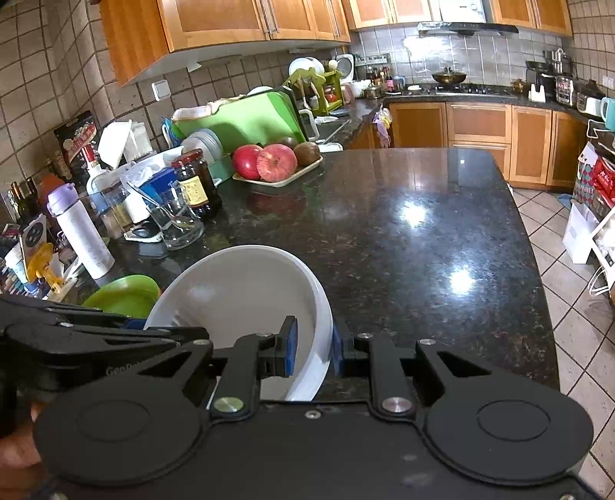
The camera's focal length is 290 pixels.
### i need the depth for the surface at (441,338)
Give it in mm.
It's roughly 223 millimetres from the lens.

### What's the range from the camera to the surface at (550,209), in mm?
1815 millimetres.

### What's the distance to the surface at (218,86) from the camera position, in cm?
126.8 centimetres, roughly.

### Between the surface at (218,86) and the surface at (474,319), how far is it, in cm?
It's about 155.1 centimetres.

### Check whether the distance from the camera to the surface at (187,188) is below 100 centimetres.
yes

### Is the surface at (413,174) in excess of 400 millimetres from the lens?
yes

